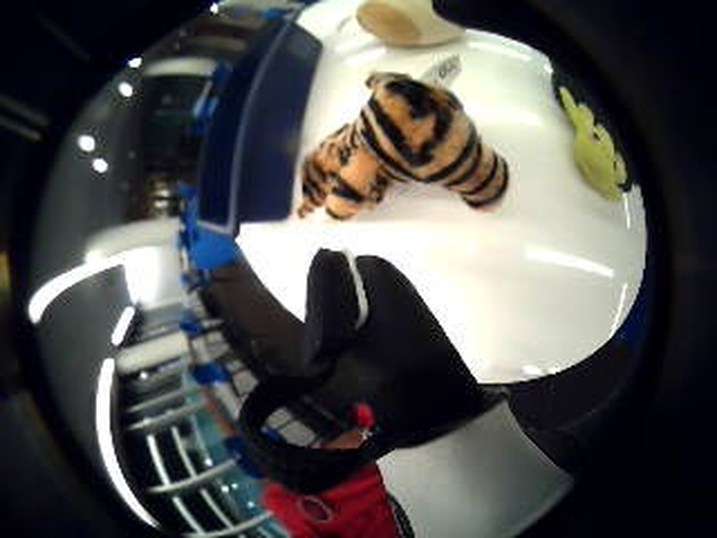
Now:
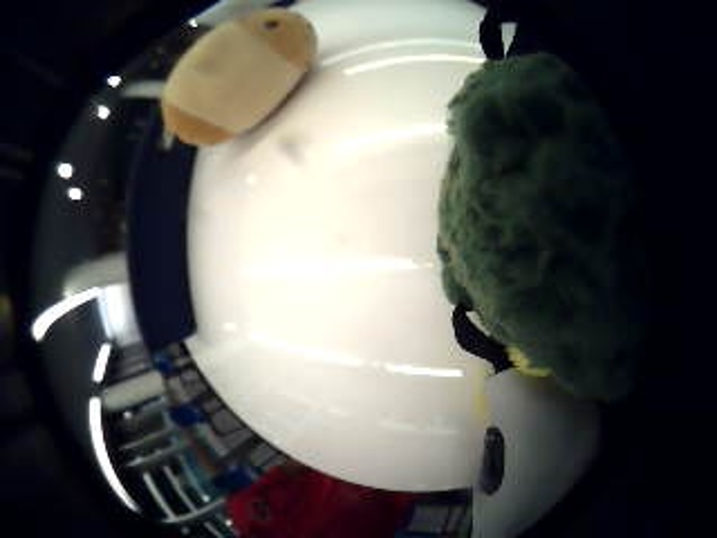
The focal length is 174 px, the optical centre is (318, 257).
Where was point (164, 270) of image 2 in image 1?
[278, 139]
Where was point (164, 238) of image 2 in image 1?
[284, 110]
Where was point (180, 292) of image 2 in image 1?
[286, 169]
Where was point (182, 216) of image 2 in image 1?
[301, 100]
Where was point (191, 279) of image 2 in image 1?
[300, 159]
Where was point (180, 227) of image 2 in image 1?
[298, 108]
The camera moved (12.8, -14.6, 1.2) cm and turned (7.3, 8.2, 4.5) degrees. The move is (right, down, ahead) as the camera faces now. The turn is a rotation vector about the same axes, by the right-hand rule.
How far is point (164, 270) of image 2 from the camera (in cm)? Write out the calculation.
Same point in image 1: (278, 139)
Lens distortion: too large to triangulate
Estimated depth ≈ 19.9 cm
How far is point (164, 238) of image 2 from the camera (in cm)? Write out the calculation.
Same point in image 1: (284, 110)
Lens distortion: too large to triangulate
Estimated depth ≈ 19.3 cm
